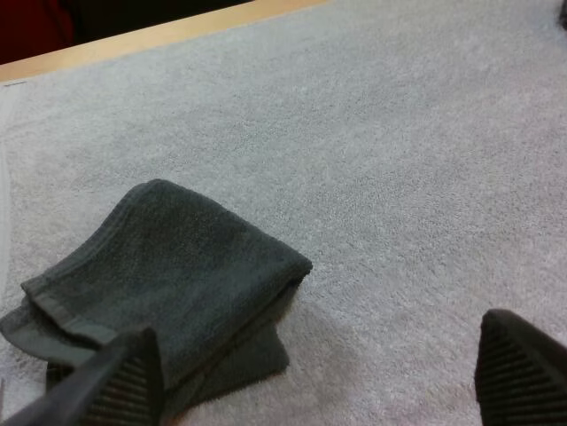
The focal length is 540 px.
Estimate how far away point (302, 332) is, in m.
0.355
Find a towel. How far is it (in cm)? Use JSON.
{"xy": [172, 264], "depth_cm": 36.1}
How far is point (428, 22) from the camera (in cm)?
58.2
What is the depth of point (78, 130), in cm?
53.9
